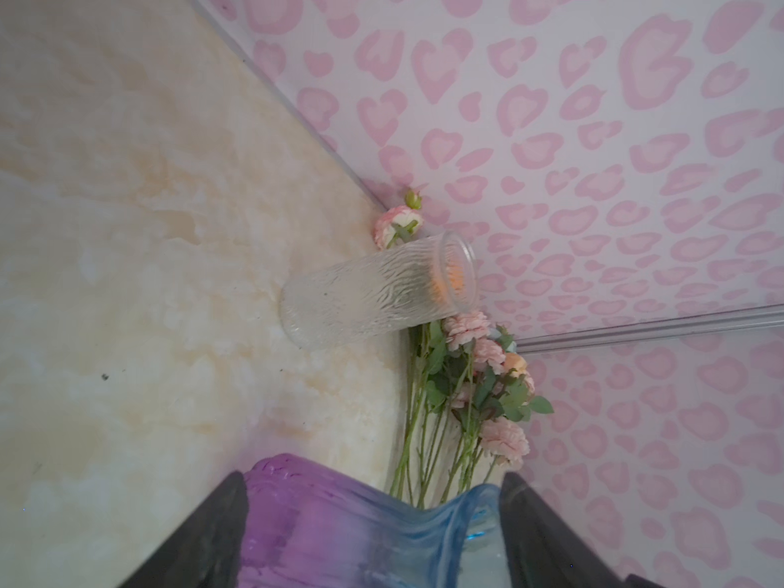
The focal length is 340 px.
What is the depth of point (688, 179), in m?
0.480
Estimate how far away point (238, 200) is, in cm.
35.6
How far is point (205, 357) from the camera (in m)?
0.300
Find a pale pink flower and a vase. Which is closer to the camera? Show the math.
Pale pink flower: pixel (464, 327), depth: about 51.8 cm
Vase: pixel (334, 540), depth: about 22.2 cm
Compare the depths: 22.2 < 51.8
Closer: vase
